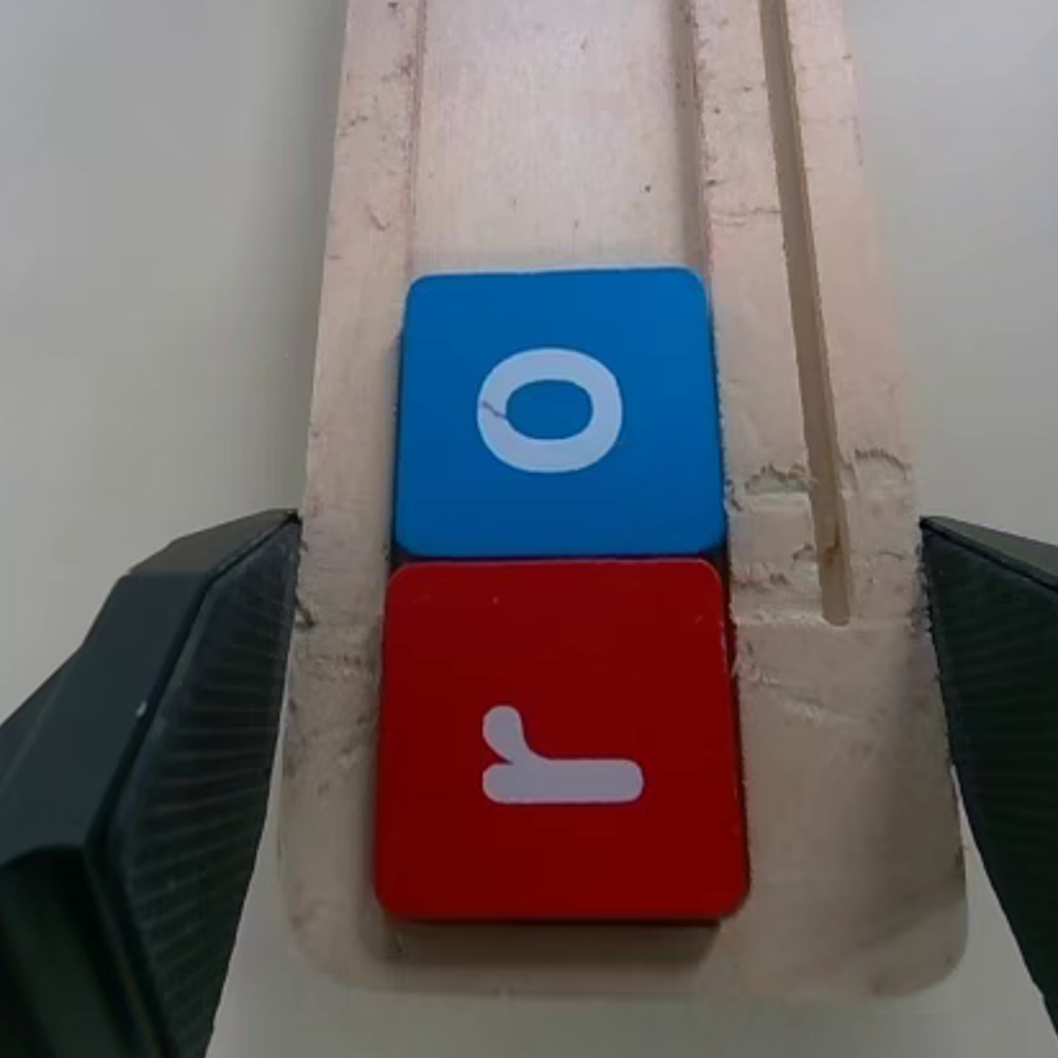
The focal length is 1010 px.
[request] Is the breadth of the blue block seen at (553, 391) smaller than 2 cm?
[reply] no
